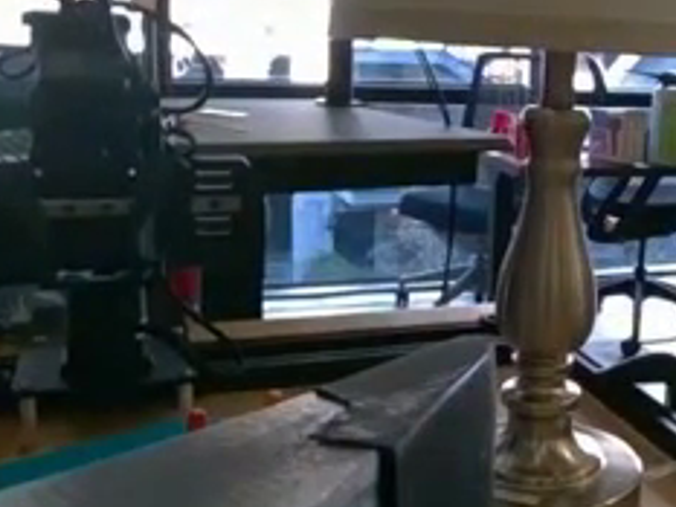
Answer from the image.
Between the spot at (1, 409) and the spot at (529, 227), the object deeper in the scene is the spot at (1, 409).
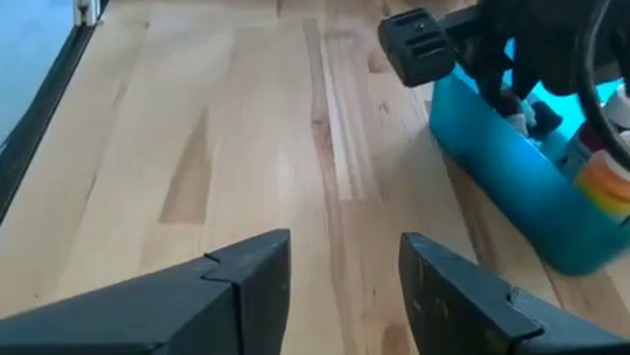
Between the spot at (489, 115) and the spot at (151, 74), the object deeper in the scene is the spot at (151, 74).
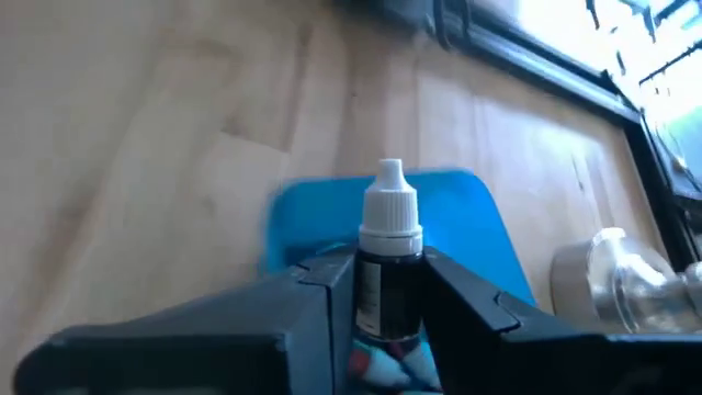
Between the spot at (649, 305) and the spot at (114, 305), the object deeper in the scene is the spot at (649, 305).
